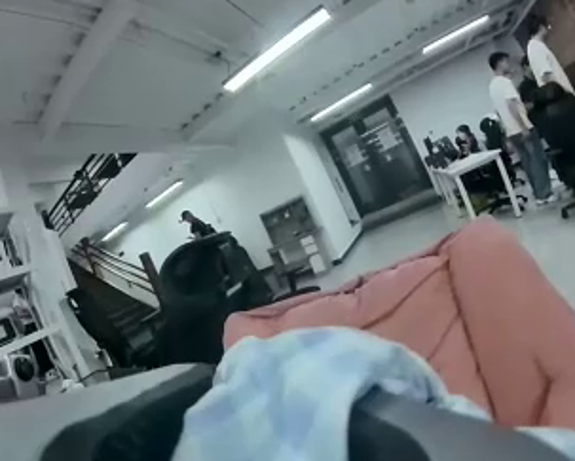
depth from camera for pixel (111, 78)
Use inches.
87.3 inches.
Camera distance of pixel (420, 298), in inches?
21.3 inches.
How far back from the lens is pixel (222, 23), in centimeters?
230.0 centimeters.
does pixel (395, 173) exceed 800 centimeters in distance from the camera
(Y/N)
N.
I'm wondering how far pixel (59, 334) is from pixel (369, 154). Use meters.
4.854 meters.
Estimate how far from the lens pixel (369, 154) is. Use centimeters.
480.5 centimeters.
